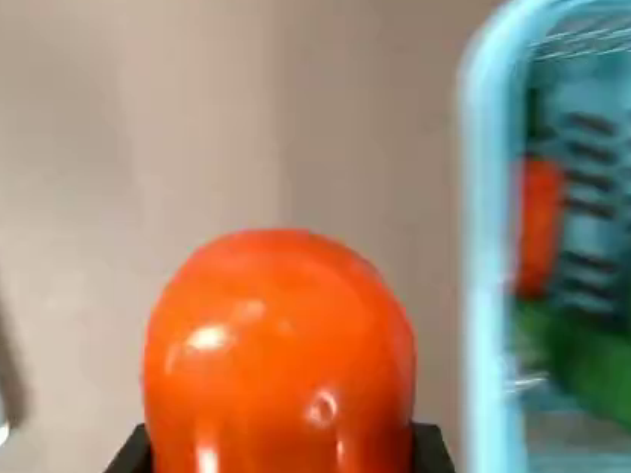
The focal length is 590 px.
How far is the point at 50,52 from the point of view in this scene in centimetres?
39.5

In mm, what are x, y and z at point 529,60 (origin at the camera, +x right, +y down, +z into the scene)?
(134, -110, 364)

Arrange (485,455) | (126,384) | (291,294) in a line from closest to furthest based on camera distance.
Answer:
(291,294), (485,455), (126,384)

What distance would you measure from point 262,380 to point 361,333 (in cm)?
2.4

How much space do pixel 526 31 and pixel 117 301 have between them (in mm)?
329

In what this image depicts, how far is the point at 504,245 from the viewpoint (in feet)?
0.809

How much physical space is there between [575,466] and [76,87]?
1.302ft

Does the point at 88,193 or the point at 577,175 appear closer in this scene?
the point at 577,175

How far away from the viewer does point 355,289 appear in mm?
137

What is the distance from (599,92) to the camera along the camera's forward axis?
0.369m

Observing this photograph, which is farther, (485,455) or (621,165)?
(621,165)

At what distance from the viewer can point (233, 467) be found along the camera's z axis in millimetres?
130

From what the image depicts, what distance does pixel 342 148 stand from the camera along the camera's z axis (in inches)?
15.38

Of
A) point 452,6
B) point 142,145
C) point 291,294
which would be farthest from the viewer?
point 142,145

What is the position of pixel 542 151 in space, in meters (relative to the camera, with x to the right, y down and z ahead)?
(0.147, -0.055, 0.378)

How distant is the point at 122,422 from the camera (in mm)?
449

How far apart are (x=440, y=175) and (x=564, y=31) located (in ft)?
0.433

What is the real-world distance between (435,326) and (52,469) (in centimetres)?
31.9

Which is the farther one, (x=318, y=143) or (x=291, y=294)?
(x=318, y=143)

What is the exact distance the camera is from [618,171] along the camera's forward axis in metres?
0.378

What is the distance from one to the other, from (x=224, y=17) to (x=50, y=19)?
0.117 meters

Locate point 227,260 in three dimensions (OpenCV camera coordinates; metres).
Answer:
(-0.021, 0.006, 0.139)

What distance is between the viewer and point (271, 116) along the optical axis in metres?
0.391
